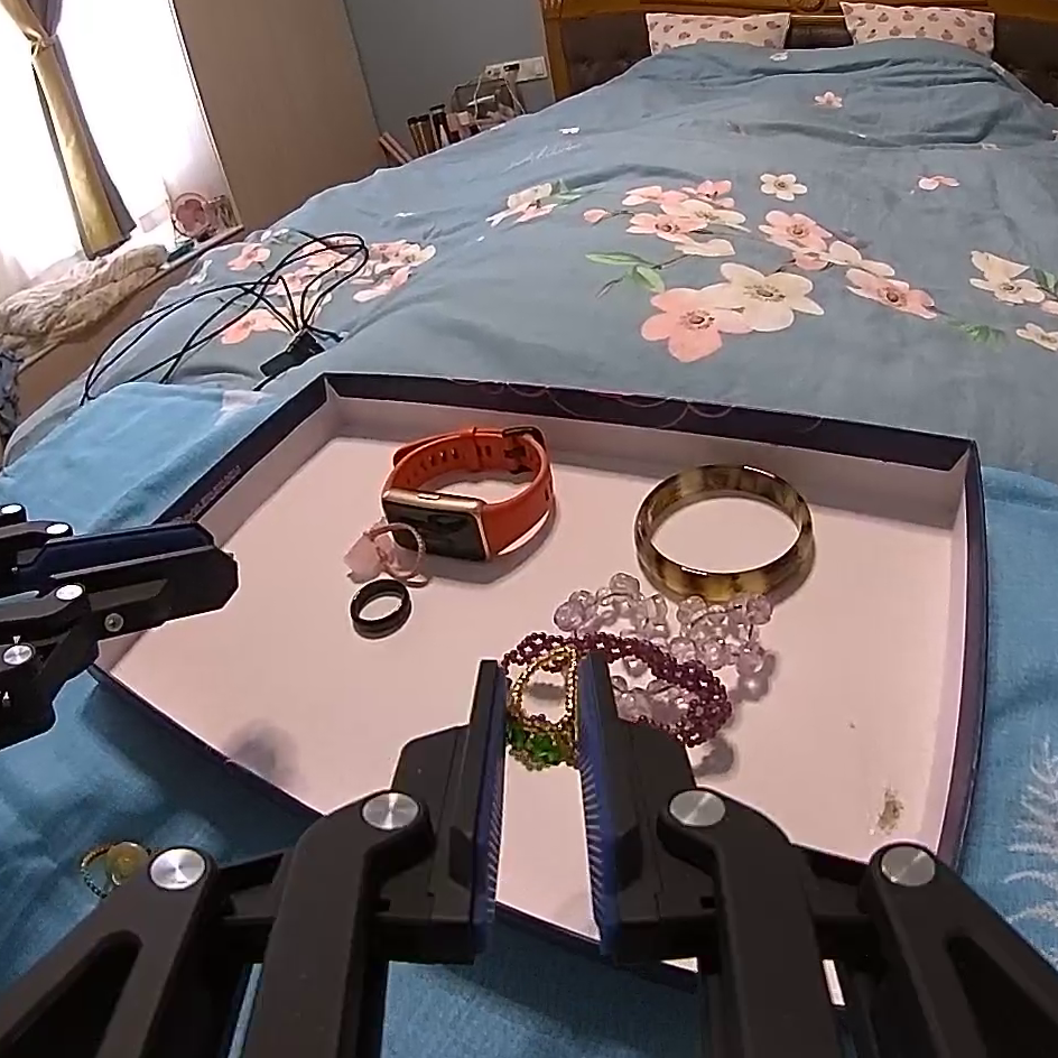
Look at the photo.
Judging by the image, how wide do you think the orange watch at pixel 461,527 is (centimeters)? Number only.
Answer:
6.3
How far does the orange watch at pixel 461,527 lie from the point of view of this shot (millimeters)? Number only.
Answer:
242
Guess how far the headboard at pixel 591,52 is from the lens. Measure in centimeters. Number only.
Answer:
191.0
